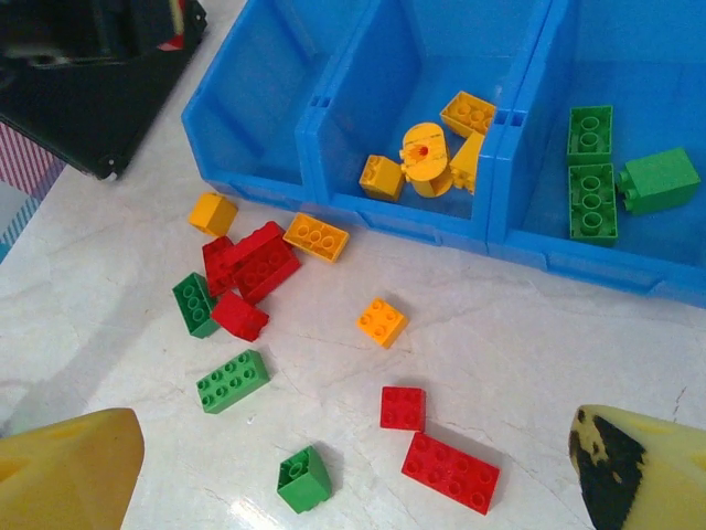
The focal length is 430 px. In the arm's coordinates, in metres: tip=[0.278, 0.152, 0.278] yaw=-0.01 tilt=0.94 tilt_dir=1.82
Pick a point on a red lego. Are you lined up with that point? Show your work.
Red lego: at (461, 477)
Spot straight below the gripper: (468, 456)
Offset right in the picture ≈ -0.006 m
Offset up in the picture ≈ -0.013 m
Picture right, in the arm's axes = (cos(yaw), sin(yaw)) = (cos(-0.01), sin(-0.01)) = (1.000, -0.010)
Picture up, in the arm's axes = (-sin(yaw), cos(yaw)) = (0.010, 1.000)
Move = offset right × picture right + offset up × picture up = -0.006 × (1.000, -0.010) + (-0.013) × (0.010, 1.000) = (-0.006, -0.013) m
Goal = tip + move = (0.278, 0.152) + (-0.006, -0.013) = (0.272, 0.139) m
Distance to move = √((-0.006)² + (-0.013)²) = 0.014 m
Lined up (within 0.02 m)? 0.014 < 0.02, so yes
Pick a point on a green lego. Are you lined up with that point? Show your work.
Green lego: at (660, 181)
Spot straight below the gripper: (468, 456)
Offset right in the picture ≈ 0.159 m
Offset up in the picture ≈ 0.180 m
Picture right, in the arm's axes = (cos(yaw), sin(yaw)) = (cos(-0.01), sin(-0.01)) = (1.000, -0.010)
Picture up, in the arm's axes = (-sin(yaw), cos(yaw)) = (0.010, 1.000)
Move = offset right × picture right + offset up × picture up = 0.159 × (1.000, -0.010) + 0.180 × (0.010, 1.000) = (0.161, 0.178) m
Goal = tip + move = (0.278, 0.152) + (0.161, 0.178) = (0.439, 0.330) m
Distance to move = √(0.161² + 0.178²) = 0.240 m
Lined up (within 0.02 m)? 0.240 ≥ 0.02, so no
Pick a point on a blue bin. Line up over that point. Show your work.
Blue bin: at (631, 55)
Spot straight below the gripper: (468, 456)
Offset right in the picture ≈ 0.181 m
Offset up in the picture ≈ 0.324 m
Picture right, in the arm's axes = (cos(yaw), sin(yaw)) = (cos(-0.01), sin(-0.01)) = (1.000, -0.010)
Picture up, in the arm's axes = (-sin(yaw), cos(yaw)) = (0.010, 1.000)
Move = offset right × picture right + offset up × picture up = 0.181 × (1.000, -0.010) + 0.324 × (0.010, 1.000) = (0.184, 0.322) m
Goal = tip + move = (0.278, 0.152) + (0.184, 0.322) = (0.462, 0.474) m
Distance to move = √(0.184² + 0.322²) = 0.371 m
Lined up before the move (within 0.02 m)? 0.371 ≥ 0.02, so no
